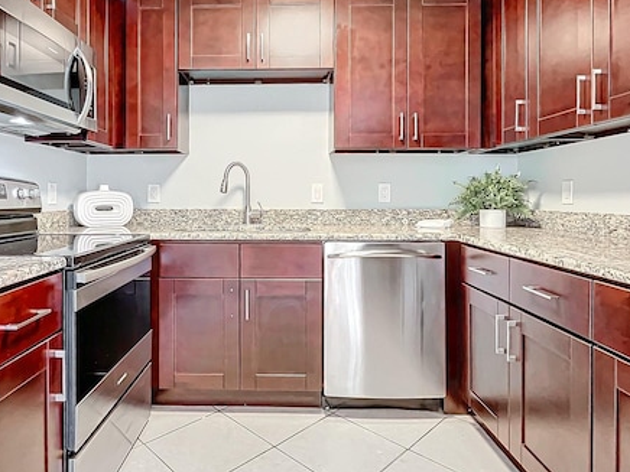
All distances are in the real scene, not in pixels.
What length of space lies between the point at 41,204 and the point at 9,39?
35.6 inches

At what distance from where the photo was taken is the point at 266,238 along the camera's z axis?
2.27 metres

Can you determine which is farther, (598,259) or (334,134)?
(334,134)

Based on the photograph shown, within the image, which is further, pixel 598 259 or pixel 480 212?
pixel 480 212

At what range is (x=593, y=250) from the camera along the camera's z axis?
1.66 meters

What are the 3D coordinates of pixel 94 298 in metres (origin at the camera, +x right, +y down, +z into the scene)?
(-0.71, 0.20, 1.46)

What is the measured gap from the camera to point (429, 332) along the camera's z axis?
7.57ft

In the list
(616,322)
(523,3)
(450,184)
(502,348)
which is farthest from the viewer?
(450,184)

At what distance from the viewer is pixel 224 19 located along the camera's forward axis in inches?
96.6

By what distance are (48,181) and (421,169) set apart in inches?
82.1

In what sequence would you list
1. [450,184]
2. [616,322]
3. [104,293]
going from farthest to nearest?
[450,184] > [104,293] > [616,322]

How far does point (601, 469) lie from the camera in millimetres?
1312

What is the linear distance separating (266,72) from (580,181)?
165cm

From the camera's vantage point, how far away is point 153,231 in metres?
2.52

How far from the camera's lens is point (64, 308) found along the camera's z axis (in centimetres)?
131

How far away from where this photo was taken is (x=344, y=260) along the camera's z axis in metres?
2.26

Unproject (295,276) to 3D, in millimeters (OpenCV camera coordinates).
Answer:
(-100, 195, 2290)

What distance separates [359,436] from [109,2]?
2426 mm

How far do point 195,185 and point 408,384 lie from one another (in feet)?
5.30

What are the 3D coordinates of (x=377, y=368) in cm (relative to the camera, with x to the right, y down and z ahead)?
(29, 63, 229)

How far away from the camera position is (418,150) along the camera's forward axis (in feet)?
9.06

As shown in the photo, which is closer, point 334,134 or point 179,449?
point 179,449

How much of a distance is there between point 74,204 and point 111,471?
4.91 feet
